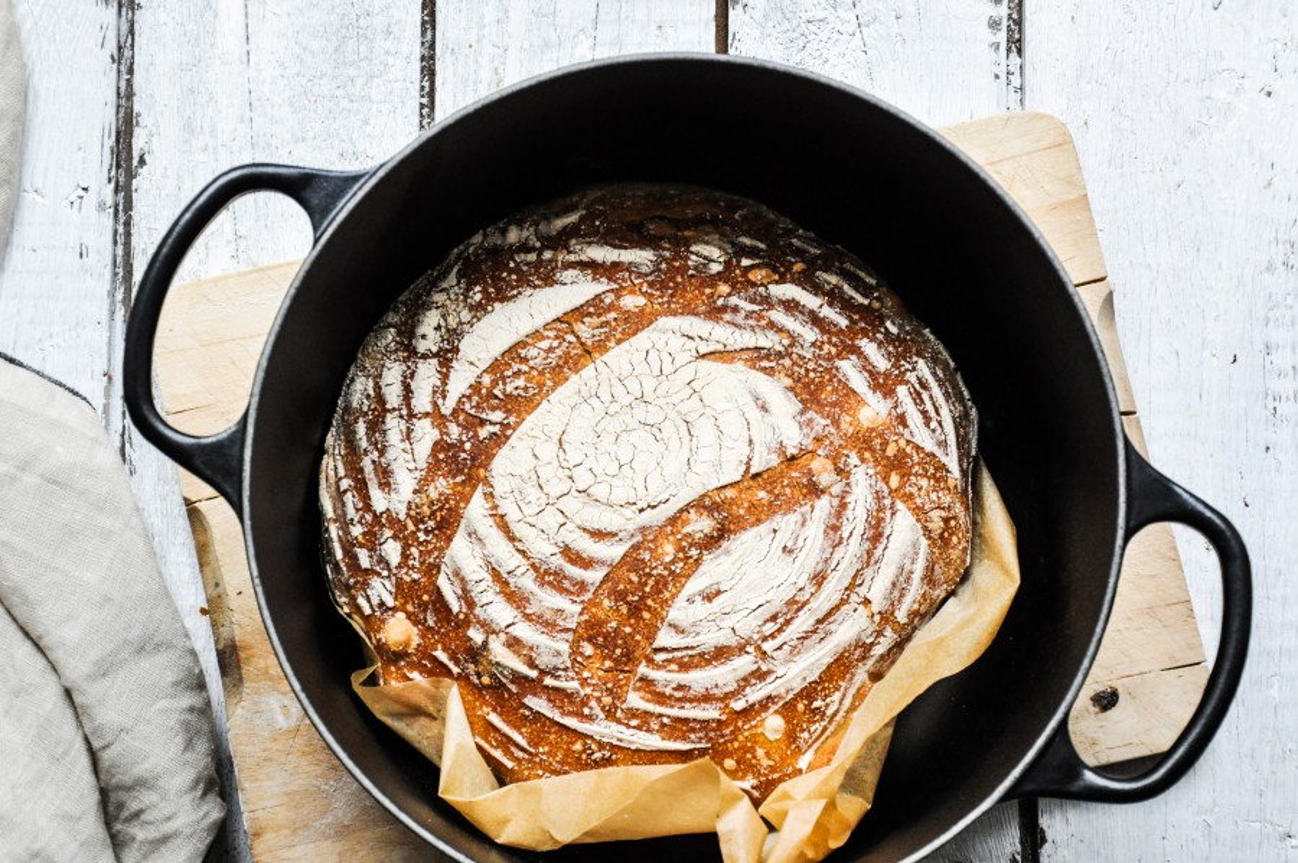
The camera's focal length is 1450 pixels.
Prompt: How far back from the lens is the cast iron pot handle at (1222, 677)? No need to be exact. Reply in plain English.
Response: The cast iron pot handle at (1222, 677) lies at roughly 42 cm from the camera.

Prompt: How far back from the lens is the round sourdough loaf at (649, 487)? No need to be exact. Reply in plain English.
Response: The round sourdough loaf at (649, 487) lies at roughly 46 cm from the camera.

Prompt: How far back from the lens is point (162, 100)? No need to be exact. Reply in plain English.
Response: Point (162, 100) lies at roughly 55 cm from the camera.

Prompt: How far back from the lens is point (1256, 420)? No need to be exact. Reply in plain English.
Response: Point (1256, 420) lies at roughly 54 cm from the camera.

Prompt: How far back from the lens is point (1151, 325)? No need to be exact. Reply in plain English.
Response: Point (1151, 325) lies at roughly 54 cm from the camera.

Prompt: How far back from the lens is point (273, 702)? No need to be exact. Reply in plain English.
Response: Point (273, 702) lies at roughly 50 cm from the camera.

